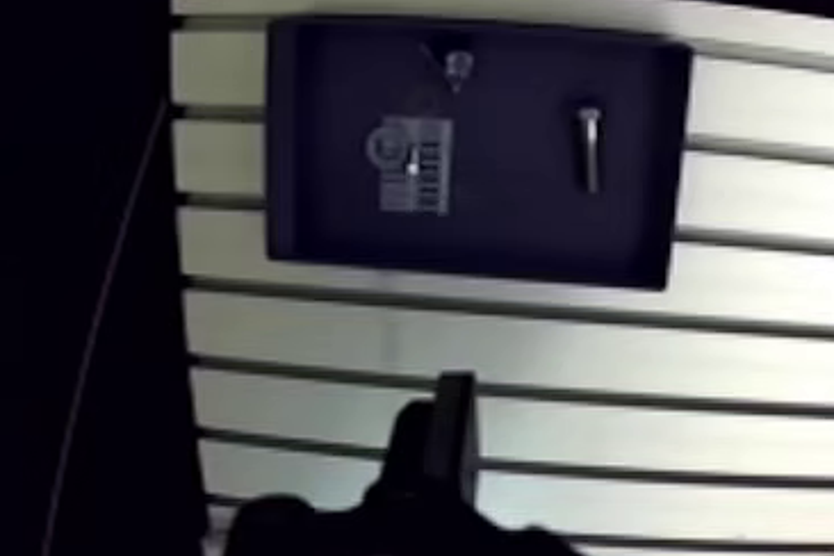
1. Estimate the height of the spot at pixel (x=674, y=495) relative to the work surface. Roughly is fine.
0 mm
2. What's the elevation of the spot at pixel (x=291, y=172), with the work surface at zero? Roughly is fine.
29 mm
